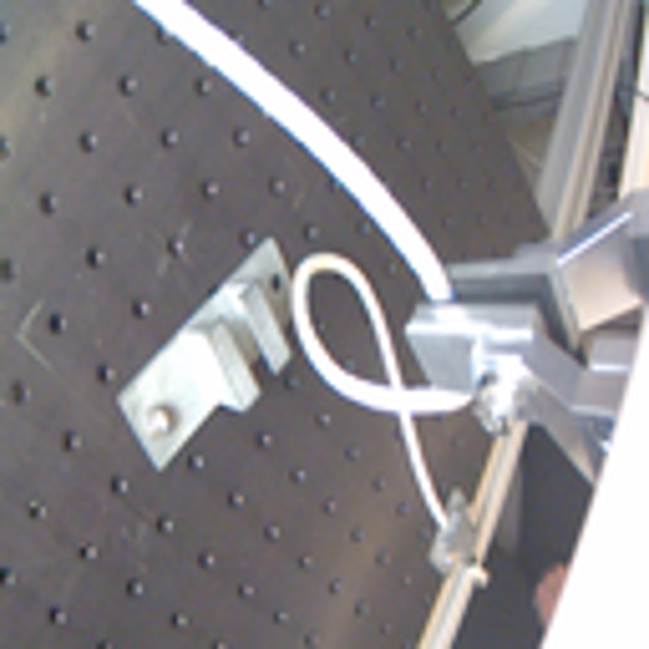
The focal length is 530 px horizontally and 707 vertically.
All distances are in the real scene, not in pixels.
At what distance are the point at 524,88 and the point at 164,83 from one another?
2.238ft

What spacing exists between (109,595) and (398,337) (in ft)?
0.59

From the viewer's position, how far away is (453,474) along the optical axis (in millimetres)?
328

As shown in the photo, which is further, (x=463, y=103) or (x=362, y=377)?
(x=463, y=103)

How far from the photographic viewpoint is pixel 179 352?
216 mm

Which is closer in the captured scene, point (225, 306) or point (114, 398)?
point (114, 398)

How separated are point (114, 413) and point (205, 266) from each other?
0.200 feet

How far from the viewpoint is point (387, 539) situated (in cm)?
29.4

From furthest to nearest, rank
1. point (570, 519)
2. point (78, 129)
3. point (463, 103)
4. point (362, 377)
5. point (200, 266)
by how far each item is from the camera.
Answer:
point (570, 519)
point (463, 103)
point (362, 377)
point (200, 266)
point (78, 129)

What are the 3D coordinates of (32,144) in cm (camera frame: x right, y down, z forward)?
(-10.9, -5.1, 18.0)

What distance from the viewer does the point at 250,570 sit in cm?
24.1

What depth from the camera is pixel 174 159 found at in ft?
0.71

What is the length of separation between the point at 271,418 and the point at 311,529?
0.167 ft

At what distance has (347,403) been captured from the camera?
10.75 inches

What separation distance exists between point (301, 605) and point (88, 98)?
0.20 meters

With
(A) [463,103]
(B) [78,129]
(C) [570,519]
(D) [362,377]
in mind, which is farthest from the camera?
(C) [570,519]

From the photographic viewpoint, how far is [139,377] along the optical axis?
206 mm

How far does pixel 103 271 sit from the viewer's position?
0.20m

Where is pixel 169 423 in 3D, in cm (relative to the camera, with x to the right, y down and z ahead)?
(-6.2, 3.1, 21.4)

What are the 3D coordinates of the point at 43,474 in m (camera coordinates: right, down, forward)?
(-0.107, 0.044, 0.184)

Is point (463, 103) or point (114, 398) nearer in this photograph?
point (114, 398)

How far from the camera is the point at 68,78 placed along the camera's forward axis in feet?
0.61

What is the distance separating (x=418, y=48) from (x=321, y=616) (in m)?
0.25
